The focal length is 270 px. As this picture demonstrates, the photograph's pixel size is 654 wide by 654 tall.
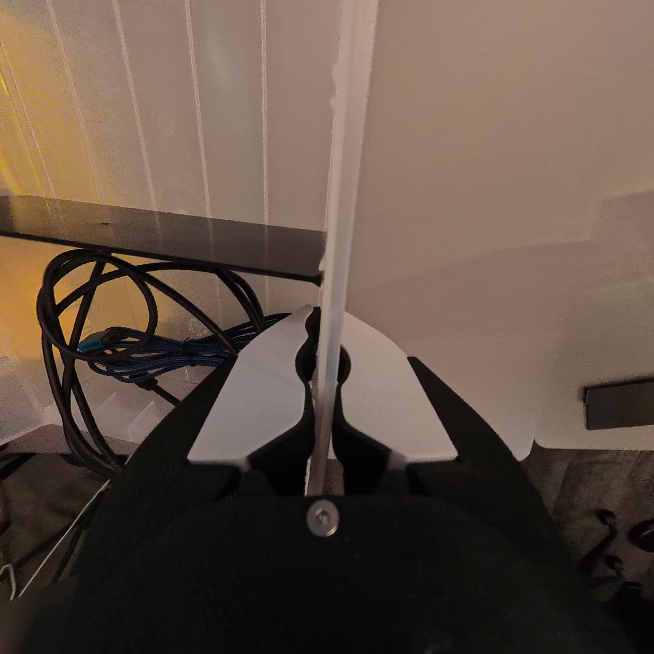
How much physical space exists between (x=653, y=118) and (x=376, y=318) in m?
0.274

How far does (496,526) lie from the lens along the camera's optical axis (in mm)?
52

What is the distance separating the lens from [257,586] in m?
0.042

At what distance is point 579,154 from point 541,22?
3.91 inches

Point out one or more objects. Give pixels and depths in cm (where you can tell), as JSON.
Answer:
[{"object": "black divider", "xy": [159, 233], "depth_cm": 11.2}, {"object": "clear plastic tray", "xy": [339, 177]}, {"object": "usb cables", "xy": [117, 325]}]

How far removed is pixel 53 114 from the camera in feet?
0.474

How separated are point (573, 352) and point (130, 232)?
444 millimetres

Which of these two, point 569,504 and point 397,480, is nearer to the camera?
point 397,480

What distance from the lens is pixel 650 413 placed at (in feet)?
1.150

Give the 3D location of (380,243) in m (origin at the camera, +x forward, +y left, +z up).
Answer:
(0.276, -0.054, 0.085)

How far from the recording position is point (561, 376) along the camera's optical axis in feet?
1.134

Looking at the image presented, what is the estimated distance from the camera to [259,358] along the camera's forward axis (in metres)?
0.095

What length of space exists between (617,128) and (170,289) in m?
0.352

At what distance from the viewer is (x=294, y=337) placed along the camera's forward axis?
106mm

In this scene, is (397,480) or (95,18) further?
(95,18)

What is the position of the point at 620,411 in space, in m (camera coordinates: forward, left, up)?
(0.355, -0.379, -0.109)

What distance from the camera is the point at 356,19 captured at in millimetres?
195

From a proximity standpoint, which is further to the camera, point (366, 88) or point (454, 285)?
point (454, 285)
